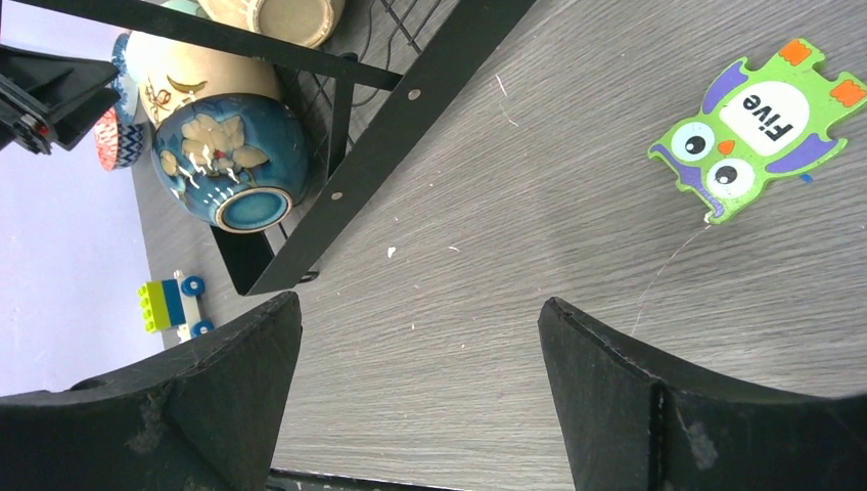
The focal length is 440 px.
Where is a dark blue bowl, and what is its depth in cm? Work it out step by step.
Pixel: (230, 145)
Edges: (161, 181), (305, 145)
Size in pixels = √((305 − 161)² + (181 − 145)²) = 148 px
Actual size ≈ 11.1 cm
Depth = focal length × actual size / size in pixels = 440 × 11.1 / 148 = 33.0 cm
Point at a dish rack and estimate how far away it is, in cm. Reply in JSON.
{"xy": [359, 77], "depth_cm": 24.1}
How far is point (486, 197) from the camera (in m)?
0.296
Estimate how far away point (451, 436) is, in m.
0.336
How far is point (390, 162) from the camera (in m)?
0.324
